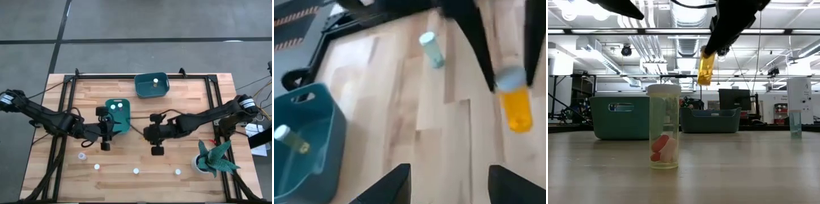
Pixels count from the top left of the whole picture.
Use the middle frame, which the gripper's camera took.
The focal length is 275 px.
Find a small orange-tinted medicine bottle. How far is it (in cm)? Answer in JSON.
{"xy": [517, 107], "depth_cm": 23.6}
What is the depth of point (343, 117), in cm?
48.1
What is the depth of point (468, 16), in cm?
19.7
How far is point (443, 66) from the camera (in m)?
0.482
